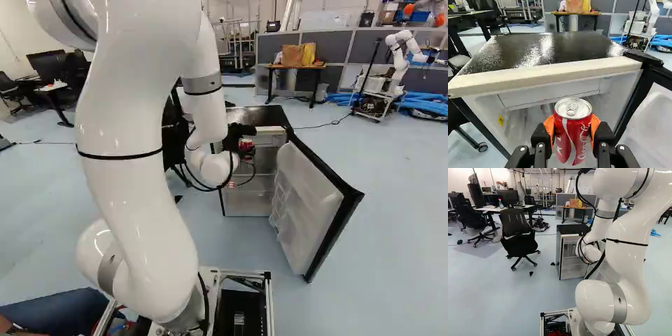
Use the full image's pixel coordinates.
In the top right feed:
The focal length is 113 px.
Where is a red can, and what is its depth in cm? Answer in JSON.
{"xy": [572, 134], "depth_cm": 15.4}
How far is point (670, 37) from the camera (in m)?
2.799
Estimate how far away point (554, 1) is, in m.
2.503
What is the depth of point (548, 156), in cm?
13.1
